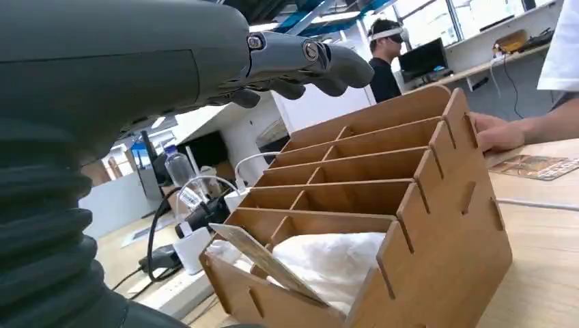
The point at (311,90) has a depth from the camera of 450 mm.
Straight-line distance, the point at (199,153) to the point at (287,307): 876 mm.
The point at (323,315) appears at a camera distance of 135 mm.
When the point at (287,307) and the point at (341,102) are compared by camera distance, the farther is the point at (341,102).
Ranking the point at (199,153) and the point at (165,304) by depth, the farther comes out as the point at (199,153).
